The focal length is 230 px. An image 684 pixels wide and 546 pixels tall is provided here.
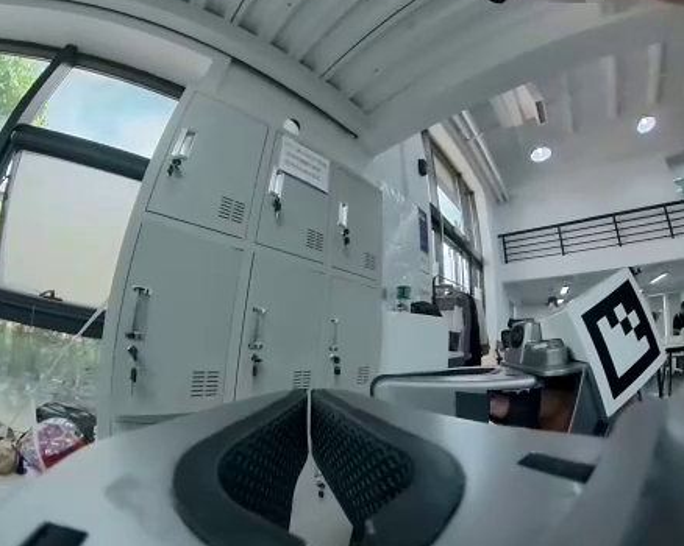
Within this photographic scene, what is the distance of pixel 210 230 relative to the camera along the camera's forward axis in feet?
1.717

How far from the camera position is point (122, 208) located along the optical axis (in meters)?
0.861

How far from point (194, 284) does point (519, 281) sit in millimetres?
6654

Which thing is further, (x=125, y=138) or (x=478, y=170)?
(x=478, y=170)

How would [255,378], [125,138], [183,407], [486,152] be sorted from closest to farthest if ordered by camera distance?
[183,407], [255,378], [125,138], [486,152]

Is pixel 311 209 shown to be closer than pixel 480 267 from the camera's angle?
Yes

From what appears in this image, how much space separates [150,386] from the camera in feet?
1.180

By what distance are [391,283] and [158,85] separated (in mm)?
1816

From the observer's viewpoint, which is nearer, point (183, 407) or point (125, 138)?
point (183, 407)

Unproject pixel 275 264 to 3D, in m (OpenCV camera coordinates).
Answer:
(-0.188, -0.025, 0.651)

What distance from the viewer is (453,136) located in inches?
164.44

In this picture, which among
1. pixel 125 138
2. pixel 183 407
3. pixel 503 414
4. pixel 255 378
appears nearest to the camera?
pixel 503 414

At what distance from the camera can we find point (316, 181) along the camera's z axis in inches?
31.79

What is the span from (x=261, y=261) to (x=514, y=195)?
23.210 ft

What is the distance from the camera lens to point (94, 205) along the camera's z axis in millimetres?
760

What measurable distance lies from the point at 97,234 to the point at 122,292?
2.832 feet

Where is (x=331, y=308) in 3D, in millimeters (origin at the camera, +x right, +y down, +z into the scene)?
(-32, 118, 785)

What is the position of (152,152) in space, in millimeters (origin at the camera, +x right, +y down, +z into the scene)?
(-1021, -688, 966)

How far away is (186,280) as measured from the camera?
1.505 feet

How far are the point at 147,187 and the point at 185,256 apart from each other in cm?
19.2

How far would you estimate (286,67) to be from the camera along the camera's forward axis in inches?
48.83

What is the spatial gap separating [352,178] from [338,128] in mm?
1033

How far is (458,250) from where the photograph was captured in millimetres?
4286
